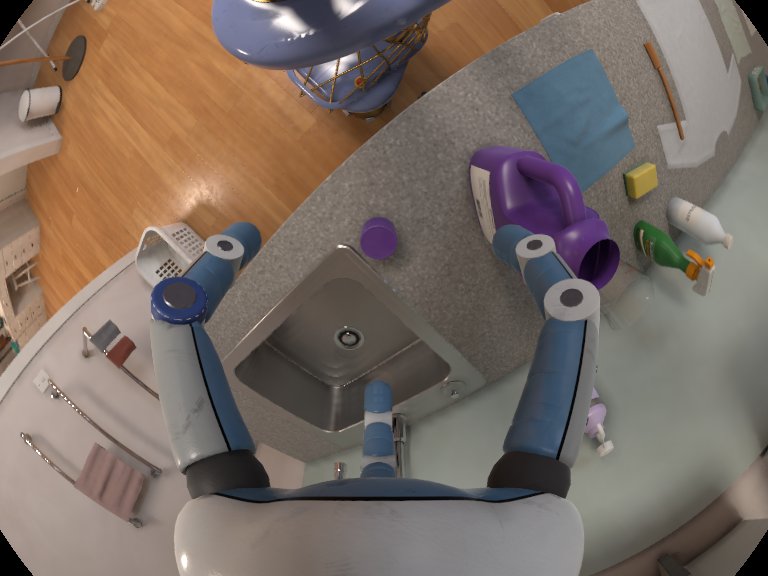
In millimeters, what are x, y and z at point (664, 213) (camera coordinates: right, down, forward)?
(675, -179, 391)

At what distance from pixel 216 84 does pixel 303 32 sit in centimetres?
118.4

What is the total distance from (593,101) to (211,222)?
1690mm

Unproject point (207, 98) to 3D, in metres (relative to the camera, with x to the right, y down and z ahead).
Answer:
(-0.901, -0.968, 0.952)

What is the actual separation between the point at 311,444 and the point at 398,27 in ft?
3.66

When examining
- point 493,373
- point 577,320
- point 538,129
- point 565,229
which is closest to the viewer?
point 577,320

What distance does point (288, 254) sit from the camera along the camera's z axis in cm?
45.3

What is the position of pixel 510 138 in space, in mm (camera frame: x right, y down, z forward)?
(197, -233, 351)

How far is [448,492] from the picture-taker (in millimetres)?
28

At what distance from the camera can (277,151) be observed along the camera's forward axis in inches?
45.08

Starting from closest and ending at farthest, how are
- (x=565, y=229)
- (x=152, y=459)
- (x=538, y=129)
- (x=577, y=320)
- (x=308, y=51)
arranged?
1. (x=577, y=320)
2. (x=565, y=229)
3. (x=308, y=51)
4. (x=538, y=129)
5. (x=152, y=459)

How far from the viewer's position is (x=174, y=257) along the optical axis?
140.7 cm

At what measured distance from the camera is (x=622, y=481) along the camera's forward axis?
0.26 metres

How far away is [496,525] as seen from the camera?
0.02 m

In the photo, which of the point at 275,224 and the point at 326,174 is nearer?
the point at 326,174

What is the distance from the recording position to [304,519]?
0.073ft

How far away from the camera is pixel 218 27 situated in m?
0.23

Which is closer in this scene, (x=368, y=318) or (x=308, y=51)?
(x=308, y=51)

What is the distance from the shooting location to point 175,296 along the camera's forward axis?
6.0 cm

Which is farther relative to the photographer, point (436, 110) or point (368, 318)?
point (368, 318)

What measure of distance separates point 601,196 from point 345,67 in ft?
3.01

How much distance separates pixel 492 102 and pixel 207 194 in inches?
57.93

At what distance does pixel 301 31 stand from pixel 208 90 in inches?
47.66
